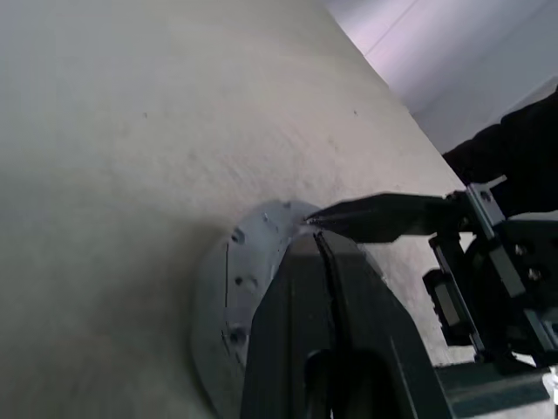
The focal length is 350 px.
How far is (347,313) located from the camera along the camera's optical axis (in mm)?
62

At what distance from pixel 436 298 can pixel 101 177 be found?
16.2cm

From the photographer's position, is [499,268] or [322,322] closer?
[322,322]

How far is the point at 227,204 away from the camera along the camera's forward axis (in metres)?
0.172

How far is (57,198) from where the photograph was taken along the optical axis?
0.120 metres

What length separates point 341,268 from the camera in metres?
0.072

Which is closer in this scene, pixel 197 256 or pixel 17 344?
pixel 17 344

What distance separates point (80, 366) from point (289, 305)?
7.0cm

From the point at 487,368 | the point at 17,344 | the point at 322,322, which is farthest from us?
the point at 487,368

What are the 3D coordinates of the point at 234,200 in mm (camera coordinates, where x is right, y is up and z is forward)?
(-23, 6, 178)

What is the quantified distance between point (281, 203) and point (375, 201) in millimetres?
46

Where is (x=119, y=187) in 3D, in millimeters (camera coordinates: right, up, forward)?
(-65, 10, 139)

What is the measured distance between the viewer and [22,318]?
9.3 centimetres

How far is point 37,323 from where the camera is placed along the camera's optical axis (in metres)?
0.094

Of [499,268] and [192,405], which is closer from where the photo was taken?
[192,405]

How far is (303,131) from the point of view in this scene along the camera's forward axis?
281mm

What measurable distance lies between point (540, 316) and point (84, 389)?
0.159 metres

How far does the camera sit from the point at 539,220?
14.1 cm

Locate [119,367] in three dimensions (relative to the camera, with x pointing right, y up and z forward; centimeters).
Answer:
(-4.6, -4.6, 10.0)

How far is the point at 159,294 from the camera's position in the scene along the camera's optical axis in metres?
0.120

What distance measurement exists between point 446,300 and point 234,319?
0.108m

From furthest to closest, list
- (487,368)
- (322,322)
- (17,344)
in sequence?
(487,368), (17,344), (322,322)

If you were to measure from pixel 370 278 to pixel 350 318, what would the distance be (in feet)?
0.042
